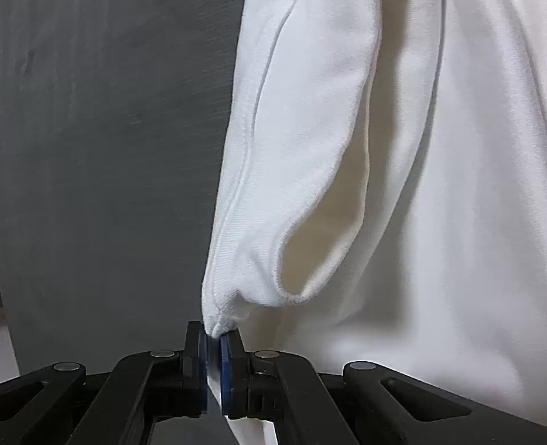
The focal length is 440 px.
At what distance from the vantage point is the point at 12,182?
57.7 cm

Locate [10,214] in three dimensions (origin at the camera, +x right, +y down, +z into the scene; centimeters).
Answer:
(-40.5, -1.4, 60.3)

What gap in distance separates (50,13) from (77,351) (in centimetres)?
43.3

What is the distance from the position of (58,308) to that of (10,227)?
182mm

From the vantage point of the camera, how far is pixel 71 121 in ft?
1.46

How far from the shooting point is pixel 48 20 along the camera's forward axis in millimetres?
448

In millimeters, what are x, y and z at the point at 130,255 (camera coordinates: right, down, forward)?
(-135, 32, 406)

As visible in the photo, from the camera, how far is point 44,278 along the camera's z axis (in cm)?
55.6

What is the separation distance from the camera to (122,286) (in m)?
0.42

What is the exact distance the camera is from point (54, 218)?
1.649 feet

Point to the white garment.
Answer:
(476, 115)

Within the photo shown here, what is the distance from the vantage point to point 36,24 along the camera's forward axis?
0.47 m

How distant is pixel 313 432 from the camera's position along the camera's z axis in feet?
0.23

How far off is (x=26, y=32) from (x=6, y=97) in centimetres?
11.8

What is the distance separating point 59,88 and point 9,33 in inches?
7.81
